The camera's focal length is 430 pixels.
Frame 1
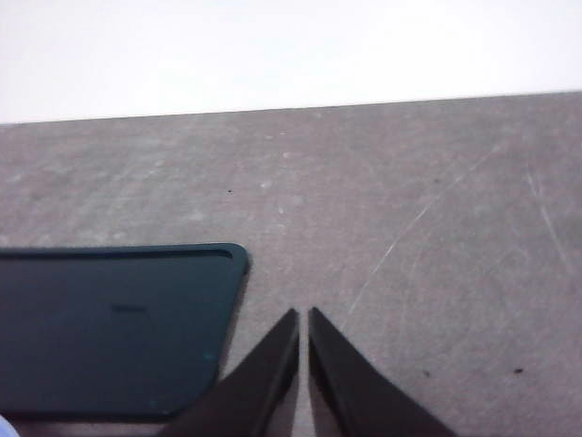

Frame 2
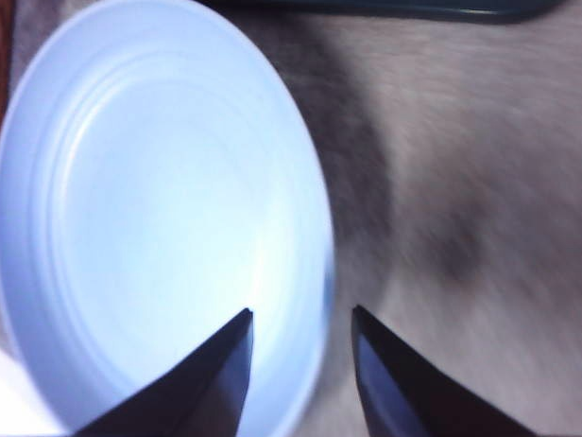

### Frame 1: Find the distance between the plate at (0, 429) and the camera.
Around 233 mm.

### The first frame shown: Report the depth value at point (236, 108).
726 mm from the camera.

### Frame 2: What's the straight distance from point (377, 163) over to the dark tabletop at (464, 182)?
Somewhere around 29 mm.

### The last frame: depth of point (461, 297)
Close to 136 mm.

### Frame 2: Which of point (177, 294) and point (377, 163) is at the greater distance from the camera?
Point (177, 294) is deeper.

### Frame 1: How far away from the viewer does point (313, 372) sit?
Estimated at 100 mm.

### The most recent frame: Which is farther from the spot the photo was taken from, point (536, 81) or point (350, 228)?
Point (350, 228) is the more distant one.

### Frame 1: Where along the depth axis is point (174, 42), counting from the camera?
Close to 680 mm.

